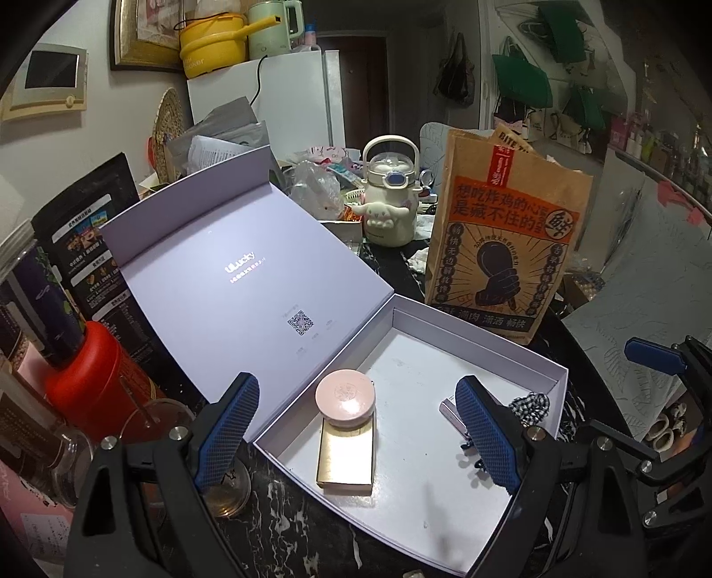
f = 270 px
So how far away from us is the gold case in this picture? 195 mm.
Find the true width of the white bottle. 94 mm.
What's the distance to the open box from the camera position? 278 mm.
